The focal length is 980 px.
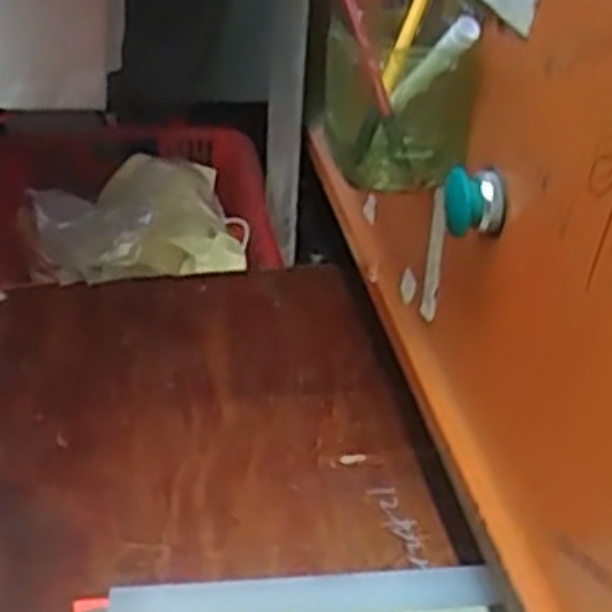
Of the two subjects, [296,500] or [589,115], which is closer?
[589,115]

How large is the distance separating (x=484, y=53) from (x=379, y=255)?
0.885ft

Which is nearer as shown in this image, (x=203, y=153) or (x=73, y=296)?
(x=73, y=296)

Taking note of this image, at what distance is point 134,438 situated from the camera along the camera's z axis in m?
0.80

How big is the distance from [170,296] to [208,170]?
0.40 metres

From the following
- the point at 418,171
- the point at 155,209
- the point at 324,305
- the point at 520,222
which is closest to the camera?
the point at 520,222

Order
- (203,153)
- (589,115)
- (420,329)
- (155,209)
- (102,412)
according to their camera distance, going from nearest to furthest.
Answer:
(589,115) < (420,329) < (102,412) < (155,209) < (203,153)

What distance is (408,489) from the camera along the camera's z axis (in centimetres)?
77.2

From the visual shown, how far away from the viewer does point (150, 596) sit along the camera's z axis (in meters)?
0.61

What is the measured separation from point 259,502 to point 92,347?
0.26m

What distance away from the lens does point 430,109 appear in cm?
61.3

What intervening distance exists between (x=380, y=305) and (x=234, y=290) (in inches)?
11.13

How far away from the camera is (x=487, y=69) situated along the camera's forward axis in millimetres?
573

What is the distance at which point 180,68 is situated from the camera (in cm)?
169.2

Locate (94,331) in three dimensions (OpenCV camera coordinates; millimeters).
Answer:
(-202, 25, 945)

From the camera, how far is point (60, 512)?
740mm

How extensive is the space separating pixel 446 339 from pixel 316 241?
0.40 meters

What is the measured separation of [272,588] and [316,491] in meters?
0.15

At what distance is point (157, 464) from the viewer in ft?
2.56

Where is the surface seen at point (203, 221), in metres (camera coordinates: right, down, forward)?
(-0.132, -0.108, 1.280)

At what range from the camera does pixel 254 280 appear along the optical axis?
103.6 centimetres

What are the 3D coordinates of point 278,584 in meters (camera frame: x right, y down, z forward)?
(-0.018, 0.181, 0.627)

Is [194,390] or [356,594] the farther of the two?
[194,390]
